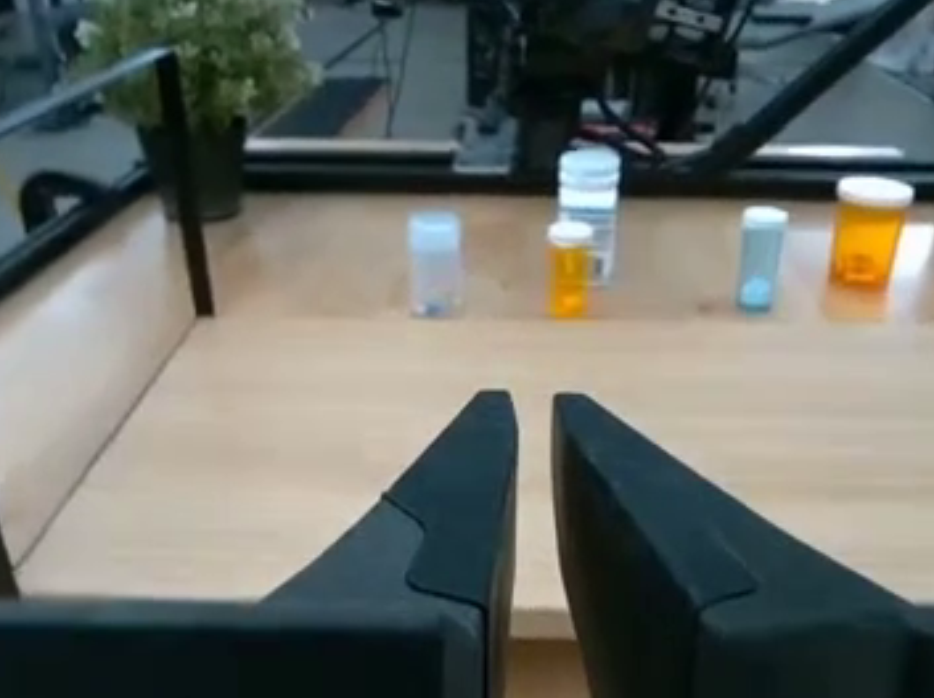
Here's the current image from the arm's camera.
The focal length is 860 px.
Right or left: which way to slide the gripper toward the bottle seen at column 570, row 233?
(1) right
(2) left
1
What's the forward offset of the bottle seen at column 570, row 233 from the fingertips along the tool axis?
(1) 15 in
(2) 26 in
1
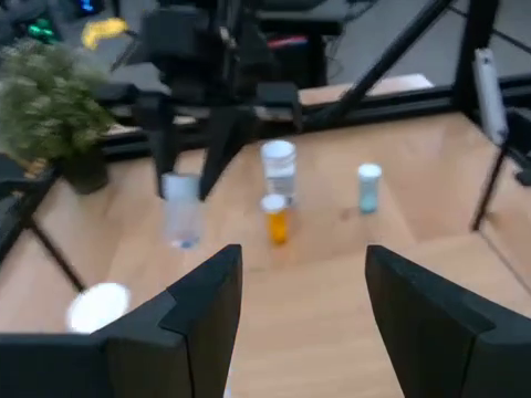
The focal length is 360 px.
Right or left: which way to slide the gripper toward the small pale blue bottle seen at column 368, row 170?
(1) left
(2) right
2
What's the forward offset of the small pale blue bottle seen at column 368, row 170 from the fingertips along the tool axis?
(1) 38 in
(2) 22 in
(3) 13 in
3
